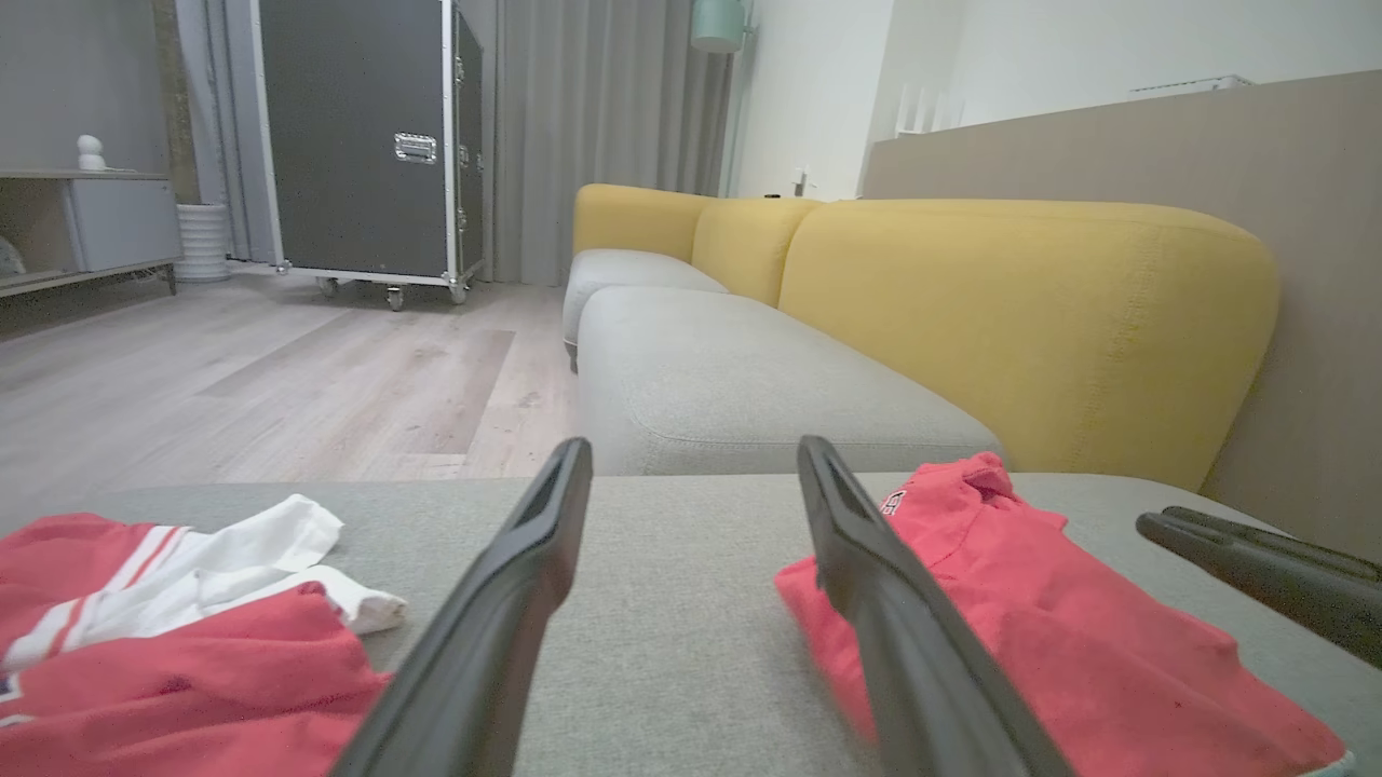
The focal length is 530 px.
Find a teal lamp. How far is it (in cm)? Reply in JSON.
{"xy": [707, 30], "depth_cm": 271.8}
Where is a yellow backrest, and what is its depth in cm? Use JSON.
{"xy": [1076, 314], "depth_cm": 70.7}
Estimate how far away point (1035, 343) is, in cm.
76.4
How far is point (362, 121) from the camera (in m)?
2.037
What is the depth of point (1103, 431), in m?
0.703
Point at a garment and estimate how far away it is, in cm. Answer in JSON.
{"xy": [208, 575], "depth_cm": 23.5}
